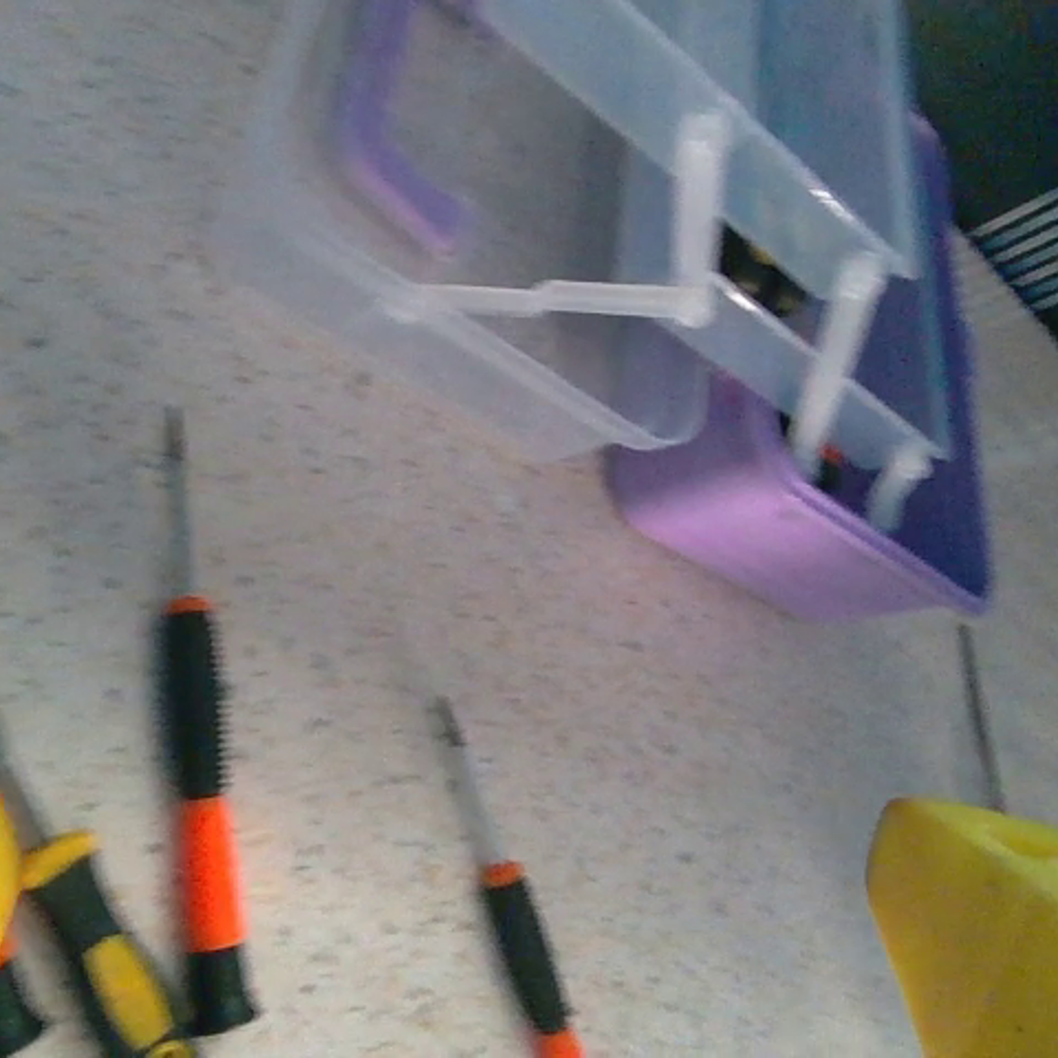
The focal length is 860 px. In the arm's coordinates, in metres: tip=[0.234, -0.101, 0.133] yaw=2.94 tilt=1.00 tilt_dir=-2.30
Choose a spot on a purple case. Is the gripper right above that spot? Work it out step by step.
Purple case: pixel (724, 497)
Going straight down, the gripper lands at: (91, 834)
Offset right in the image ≈ 0.175 m
Offset up in the image ≈ 0.105 m
Image right, in the arm's axes = (cos(yaw), sin(yaw)) = (cos(2.94), sin(2.94)) = (-0.980, 0.200)
Image up, in the arm's axes = (-sin(yaw), cos(yaw)) = (-0.200, -0.980)
Move = offset right × image right + offset up × image up = 0.175 × (-0.980, 0.200) + 0.105 × (-0.200, -0.980) = (-0.192, -0.068) m
Target = tip + move = (0.234, -0.101) + (-0.192, -0.068) = (0.042, -0.169) m
Distance to move = √((-0.192)² + (-0.068)²) = 0.204 m
Lined up (within 0.02 m)? 0.204 ≥ 0.02, so no
